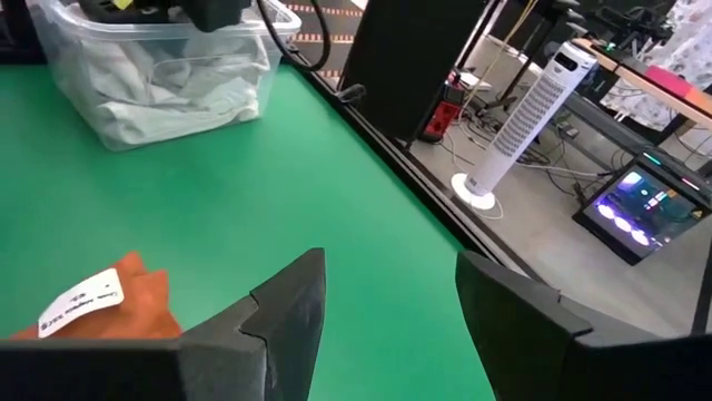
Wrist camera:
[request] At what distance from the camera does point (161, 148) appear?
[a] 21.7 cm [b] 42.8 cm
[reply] [b] 42.8 cm
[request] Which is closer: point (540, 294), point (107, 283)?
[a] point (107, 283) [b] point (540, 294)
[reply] [b] point (540, 294)
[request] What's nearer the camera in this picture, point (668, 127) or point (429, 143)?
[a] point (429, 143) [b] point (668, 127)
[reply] [a] point (429, 143)
